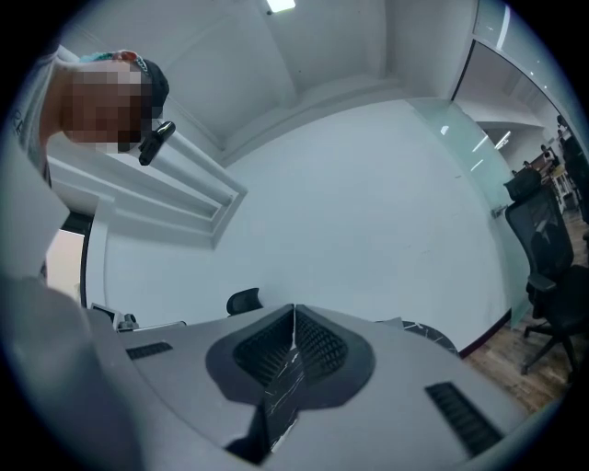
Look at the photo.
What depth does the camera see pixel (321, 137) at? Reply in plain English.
The camera is 1156mm from pixel (321, 137).

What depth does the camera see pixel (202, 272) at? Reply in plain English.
The camera is 1068mm from pixel (202, 272).

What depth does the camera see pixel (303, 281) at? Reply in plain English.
The camera is 954mm from pixel (303, 281).

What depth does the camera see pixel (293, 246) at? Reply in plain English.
The camera is 1030mm from pixel (293, 246).

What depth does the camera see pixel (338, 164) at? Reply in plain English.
The camera is 1051mm from pixel (338, 164).

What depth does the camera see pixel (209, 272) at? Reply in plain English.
The camera is 1148mm from pixel (209, 272).

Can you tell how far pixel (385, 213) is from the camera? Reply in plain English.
870mm from the camera.

